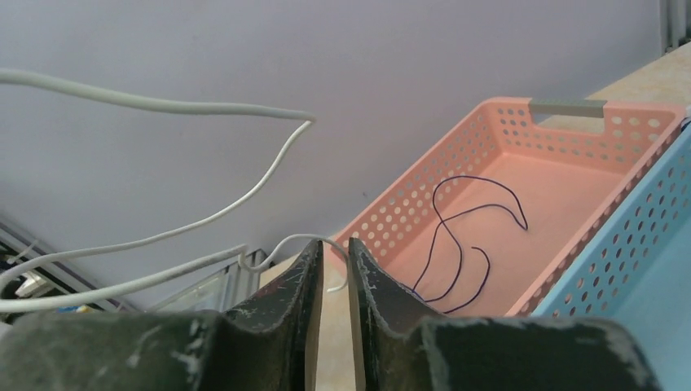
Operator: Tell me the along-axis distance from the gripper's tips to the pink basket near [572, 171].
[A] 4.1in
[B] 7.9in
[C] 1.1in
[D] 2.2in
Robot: [B]
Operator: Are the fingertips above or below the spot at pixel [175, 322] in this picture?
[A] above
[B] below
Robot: [A]
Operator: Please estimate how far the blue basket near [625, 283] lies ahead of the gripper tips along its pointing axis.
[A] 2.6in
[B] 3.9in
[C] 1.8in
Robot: [C]
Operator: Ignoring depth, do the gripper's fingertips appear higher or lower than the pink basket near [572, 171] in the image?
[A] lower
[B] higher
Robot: [A]
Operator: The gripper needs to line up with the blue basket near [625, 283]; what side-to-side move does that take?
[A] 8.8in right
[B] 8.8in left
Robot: [A]
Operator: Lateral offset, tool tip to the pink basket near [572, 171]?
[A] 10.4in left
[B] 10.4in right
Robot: [B]
